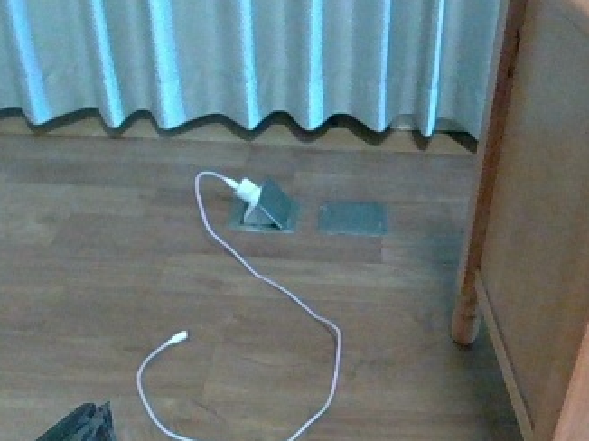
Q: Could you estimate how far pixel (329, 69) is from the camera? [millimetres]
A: About 1572 mm.
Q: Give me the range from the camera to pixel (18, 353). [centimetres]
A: About 97.6 cm.
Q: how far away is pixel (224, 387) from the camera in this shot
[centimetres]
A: 91.1 cm.
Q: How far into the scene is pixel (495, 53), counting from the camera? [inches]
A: It's about 30.4 in away.
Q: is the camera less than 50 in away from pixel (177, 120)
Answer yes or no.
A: No
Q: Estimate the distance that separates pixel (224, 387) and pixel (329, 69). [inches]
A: That's roughly 34.0 in.
